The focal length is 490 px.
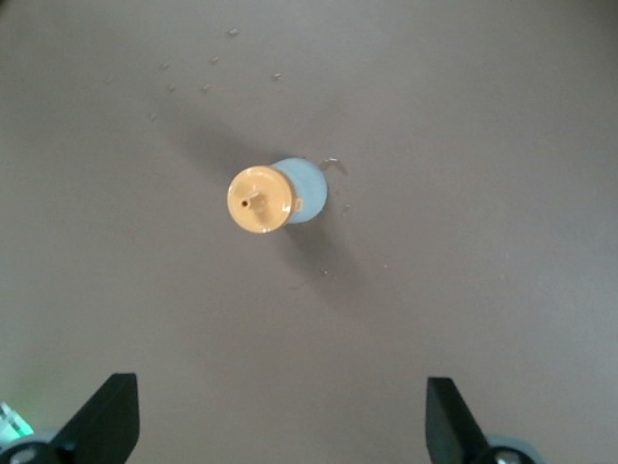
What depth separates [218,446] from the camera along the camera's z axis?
0.603 meters

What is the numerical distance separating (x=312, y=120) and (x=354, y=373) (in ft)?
0.941

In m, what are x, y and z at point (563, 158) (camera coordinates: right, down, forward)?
(0.263, -0.076, 0.497)

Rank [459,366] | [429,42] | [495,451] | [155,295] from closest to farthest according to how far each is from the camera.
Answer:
[495,451], [429,42], [459,366], [155,295]

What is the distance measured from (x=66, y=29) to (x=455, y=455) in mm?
615

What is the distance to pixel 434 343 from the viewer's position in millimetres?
544

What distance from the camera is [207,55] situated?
54.0 centimetres

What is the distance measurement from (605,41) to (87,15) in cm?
56.1

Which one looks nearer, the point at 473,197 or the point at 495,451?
the point at 495,451

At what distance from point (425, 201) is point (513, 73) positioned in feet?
0.522

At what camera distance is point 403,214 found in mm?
530

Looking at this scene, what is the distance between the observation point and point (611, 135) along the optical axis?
48.6cm

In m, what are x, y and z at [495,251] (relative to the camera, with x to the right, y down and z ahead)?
(0.198, 0.020, 0.520)

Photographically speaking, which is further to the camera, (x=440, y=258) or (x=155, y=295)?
(x=155, y=295)

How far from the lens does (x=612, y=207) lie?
0.496 meters

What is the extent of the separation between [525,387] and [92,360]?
19.98 inches

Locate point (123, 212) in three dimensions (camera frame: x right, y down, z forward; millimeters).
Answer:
(-217, -23, 581)

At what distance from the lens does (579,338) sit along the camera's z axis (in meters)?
0.519

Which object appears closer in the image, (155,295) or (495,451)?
(495,451)

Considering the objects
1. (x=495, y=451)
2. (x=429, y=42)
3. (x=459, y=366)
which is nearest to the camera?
(x=495, y=451)

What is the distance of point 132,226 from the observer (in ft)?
1.907

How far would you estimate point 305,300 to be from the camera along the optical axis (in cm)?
56.0

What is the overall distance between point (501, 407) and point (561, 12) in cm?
42.1
